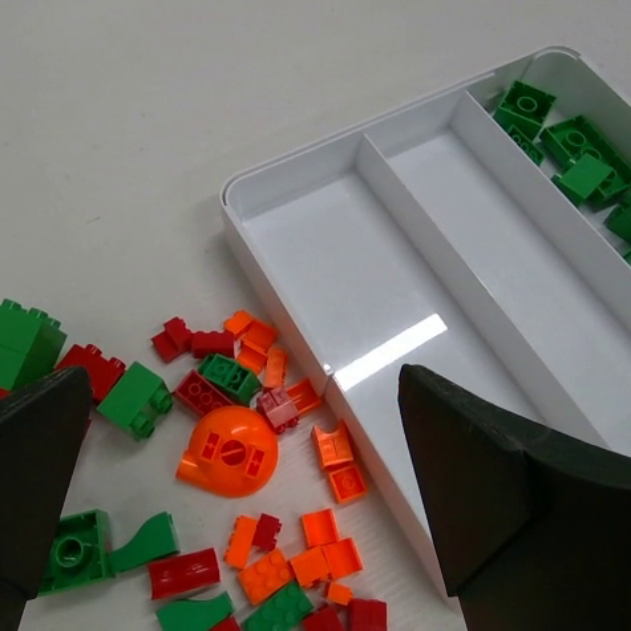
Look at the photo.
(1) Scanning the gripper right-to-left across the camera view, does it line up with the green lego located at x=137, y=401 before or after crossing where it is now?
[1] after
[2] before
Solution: [1]
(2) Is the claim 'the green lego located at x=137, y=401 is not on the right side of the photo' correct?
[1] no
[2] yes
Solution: [2]
